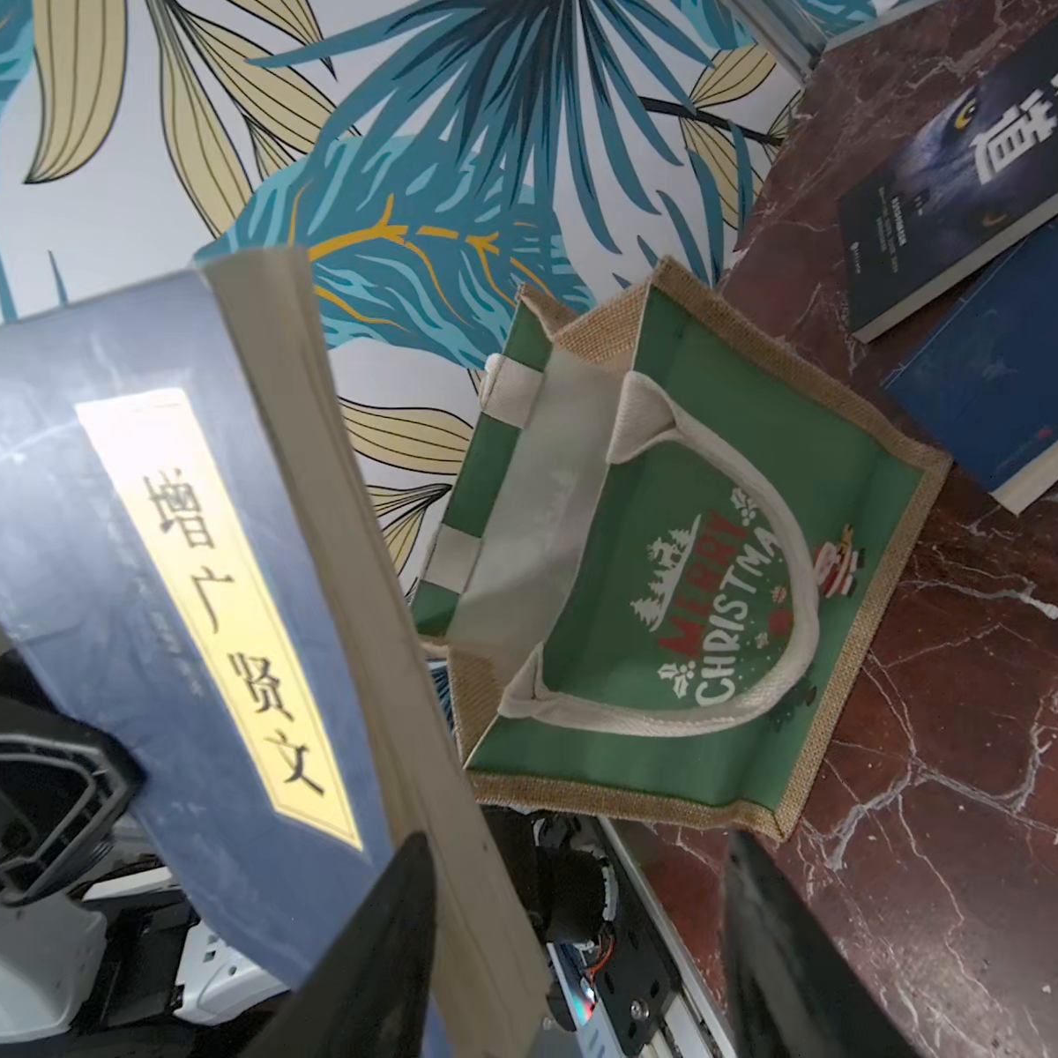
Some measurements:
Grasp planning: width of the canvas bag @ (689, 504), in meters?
0.289
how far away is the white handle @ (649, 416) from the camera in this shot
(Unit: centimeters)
26.4
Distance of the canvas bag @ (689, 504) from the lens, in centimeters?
31.5
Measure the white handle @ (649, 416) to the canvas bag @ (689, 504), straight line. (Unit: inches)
2.7
